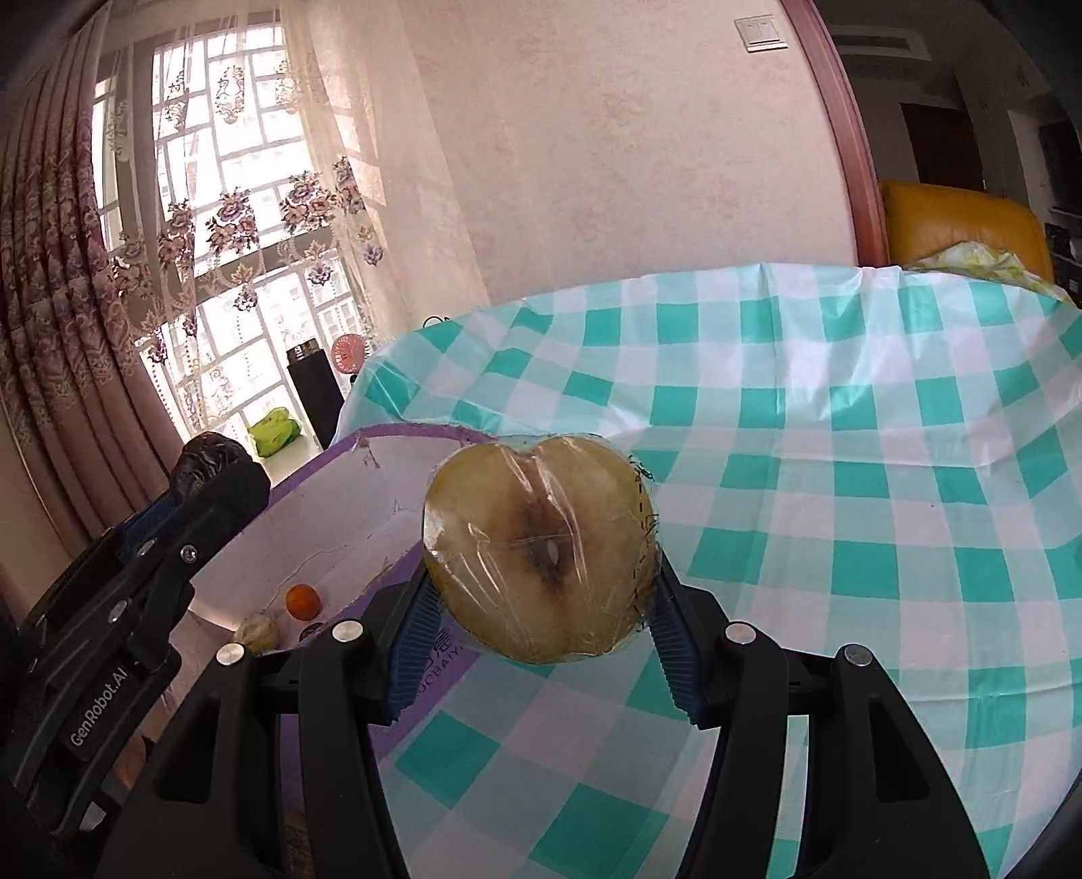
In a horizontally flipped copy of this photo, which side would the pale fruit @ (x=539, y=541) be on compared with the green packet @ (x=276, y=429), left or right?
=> left
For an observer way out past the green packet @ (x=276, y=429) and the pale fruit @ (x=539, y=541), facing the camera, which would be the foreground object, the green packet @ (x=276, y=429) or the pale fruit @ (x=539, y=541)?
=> the green packet
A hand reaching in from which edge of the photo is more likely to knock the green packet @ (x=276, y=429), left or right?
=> left
